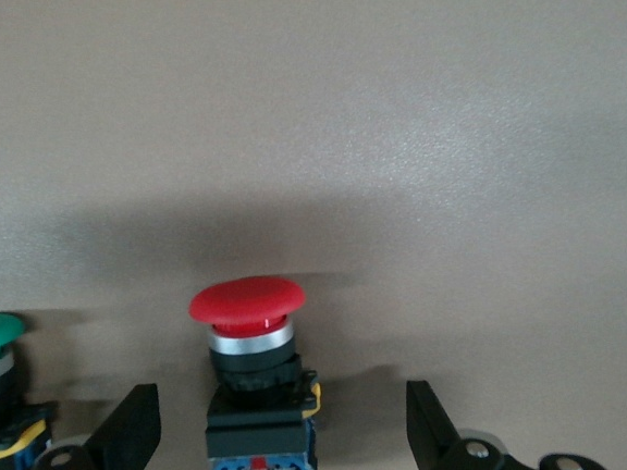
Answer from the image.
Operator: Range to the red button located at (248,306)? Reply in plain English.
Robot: In camera coordinates, the red button located at (248,306) has a depth of 14.2 centimeters.
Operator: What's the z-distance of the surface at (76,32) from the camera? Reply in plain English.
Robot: In this image, the depth of the surface at (76,32) is roughly 15.7 centimeters.
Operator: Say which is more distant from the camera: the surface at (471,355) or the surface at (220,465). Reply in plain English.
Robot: Comparing how far the surface at (471,355) and the surface at (220,465) are from the camera, the farther is the surface at (471,355).
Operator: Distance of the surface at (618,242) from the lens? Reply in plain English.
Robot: The surface at (618,242) sits 16.1 centimeters from the camera.
